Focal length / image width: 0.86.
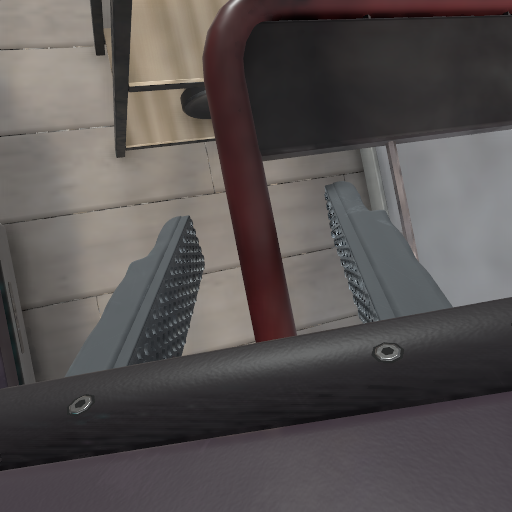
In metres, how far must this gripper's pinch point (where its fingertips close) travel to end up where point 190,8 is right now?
0.629

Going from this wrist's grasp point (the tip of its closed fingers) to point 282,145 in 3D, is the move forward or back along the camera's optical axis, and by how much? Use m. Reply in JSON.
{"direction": "back", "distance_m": 0.023}

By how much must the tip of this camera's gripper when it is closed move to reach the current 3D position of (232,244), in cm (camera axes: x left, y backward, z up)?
(6.0, -89.9, 1.6)

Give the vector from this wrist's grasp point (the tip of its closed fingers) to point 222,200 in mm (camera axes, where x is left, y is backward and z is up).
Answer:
(85, -898, 124)

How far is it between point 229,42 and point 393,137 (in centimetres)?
7.4

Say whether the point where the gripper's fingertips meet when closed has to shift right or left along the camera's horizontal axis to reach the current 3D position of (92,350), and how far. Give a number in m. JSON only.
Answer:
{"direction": "left", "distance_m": 0.042}

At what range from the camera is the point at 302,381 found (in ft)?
0.217

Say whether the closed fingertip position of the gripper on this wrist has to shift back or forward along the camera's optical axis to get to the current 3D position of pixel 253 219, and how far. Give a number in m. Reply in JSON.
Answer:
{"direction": "back", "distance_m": 0.031}

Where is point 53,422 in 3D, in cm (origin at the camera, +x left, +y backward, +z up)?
(3.3, -7.1, -2.7)

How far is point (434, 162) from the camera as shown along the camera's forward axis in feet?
3.172

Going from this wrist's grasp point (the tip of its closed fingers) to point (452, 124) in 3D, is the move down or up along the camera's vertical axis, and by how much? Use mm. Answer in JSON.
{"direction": "up", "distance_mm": 43}

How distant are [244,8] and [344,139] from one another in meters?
0.059

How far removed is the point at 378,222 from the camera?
13.4cm

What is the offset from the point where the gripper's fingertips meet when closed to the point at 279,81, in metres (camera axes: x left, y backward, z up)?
(-0.006, 0.022, 0.052)

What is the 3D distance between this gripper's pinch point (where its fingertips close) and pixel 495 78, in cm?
12.2

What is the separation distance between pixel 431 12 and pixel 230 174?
0.388ft

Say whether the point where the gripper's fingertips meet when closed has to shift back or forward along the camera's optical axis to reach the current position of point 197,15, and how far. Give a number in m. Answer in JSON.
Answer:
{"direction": "forward", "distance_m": 0.500}

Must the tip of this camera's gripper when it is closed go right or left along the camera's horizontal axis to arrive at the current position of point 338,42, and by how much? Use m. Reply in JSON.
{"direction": "right", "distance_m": 0.030}

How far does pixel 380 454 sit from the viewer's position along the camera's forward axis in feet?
0.169

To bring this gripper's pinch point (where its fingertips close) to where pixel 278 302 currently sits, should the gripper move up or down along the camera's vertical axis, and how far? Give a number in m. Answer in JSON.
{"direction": "down", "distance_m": 0.029}
